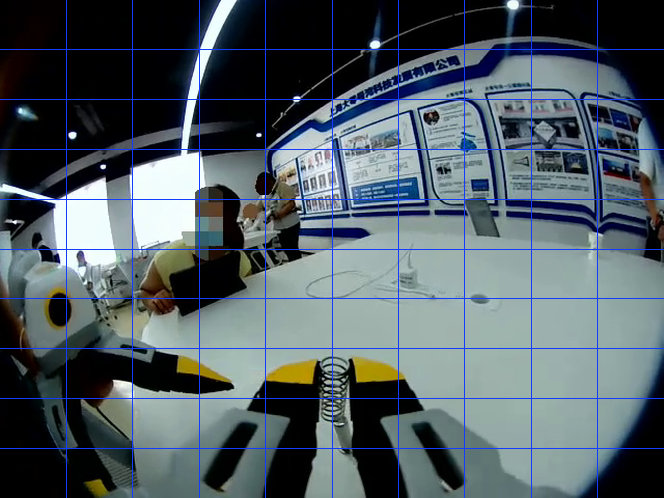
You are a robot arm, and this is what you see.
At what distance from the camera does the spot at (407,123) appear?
The spot at (407,123) is at a depth of 1.96 meters.

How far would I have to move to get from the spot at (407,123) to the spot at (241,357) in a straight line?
Straight-line distance, the spot at (407,123) to the spot at (241,357): 2.48 meters.

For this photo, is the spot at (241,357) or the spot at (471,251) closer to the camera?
Comparing the spot at (241,357) with the spot at (471,251), the nearer to the camera is the spot at (241,357).

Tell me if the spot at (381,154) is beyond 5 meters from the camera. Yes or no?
No.

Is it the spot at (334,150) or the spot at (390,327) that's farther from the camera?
Between the spot at (334,150) and the spot at (390,327), the one lying at greater depth is the spot at (334,150).

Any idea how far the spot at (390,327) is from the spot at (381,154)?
In the real scene, the spot at (390,327) and the spot at (381,154) are separated by 2.46 meters, point to point.

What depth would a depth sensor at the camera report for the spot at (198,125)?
Along the camera's viewing axis, the spot at (198,125) is 2.83 meters out.

